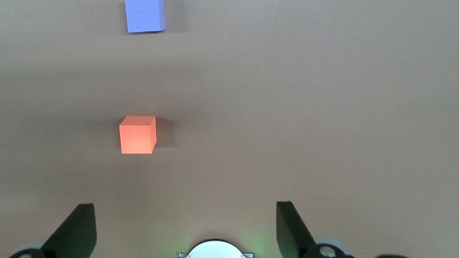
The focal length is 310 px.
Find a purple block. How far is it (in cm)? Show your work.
Pixel: (144, 15)
Edge pixels: (126, 16), (164, 13)
Span in the image = sqrt((164 - 126)^2 + (16 - 13)^2) = 38 px
True span: about 6.8 cm
Depth = focal length * true span / span in the image = 310 * 6.8 / 38 = 55.5 cm
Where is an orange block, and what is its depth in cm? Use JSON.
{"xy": [138, 135], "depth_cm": 60.9}
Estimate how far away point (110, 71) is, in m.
0.637
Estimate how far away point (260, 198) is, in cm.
70.4
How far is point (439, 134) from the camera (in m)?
0.649
